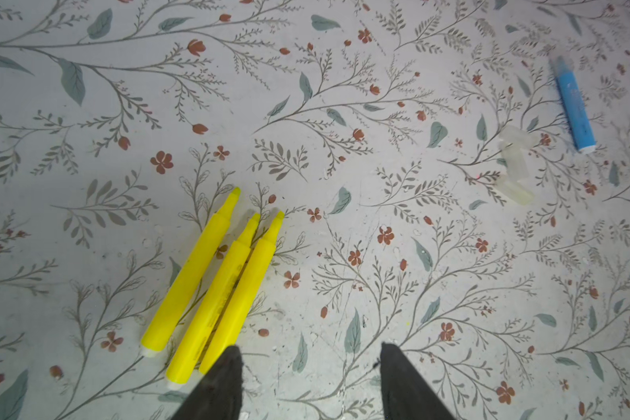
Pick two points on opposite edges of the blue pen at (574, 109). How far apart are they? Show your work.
True size ≈ 12.9 cm
Opposite edges: (557, 51), (588, 153)
Apparent size = √((588 − 557)² + (153 − 51)²) = 107 px
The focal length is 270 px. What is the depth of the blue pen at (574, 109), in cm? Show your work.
Distance = focal length × true size / apparent size = 270 × 12.9 / 107 = 32.6 cm
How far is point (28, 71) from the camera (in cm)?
19.7
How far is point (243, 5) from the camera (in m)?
0.249
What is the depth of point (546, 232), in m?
0.280
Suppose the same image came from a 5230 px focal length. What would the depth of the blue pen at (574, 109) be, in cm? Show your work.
Distance = focal length × true size / apparent size = 5230 × 12.9 / 107 = 630.5 cm
